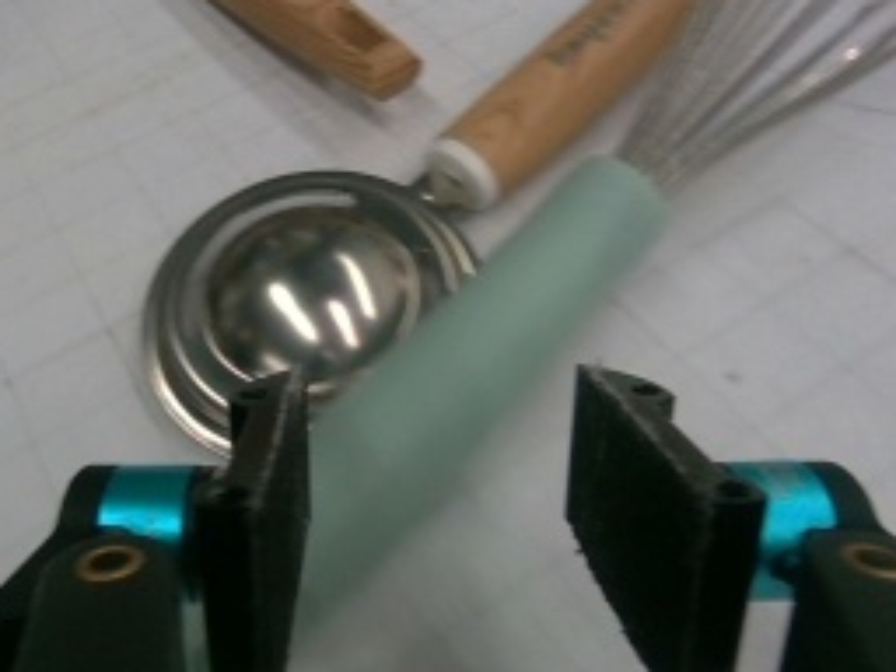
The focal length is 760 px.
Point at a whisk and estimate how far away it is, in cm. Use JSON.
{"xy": [491, 327], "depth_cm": 13.9}
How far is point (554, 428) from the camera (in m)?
0.146
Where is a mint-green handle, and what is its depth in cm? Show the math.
Position in the image: (404, 428)
Edges: (421, 329), (503, 415)
Span in pixels = √((503 − 421)² + (415 − 329)²) = 119 px
Physical span ≈ 2.2 cm
Depth = focal length × physical span ÷ span in pixels = 760 × 2.2 ÷ 119 = 14.1 cm
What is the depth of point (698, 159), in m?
0.177
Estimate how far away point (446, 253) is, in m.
0.163
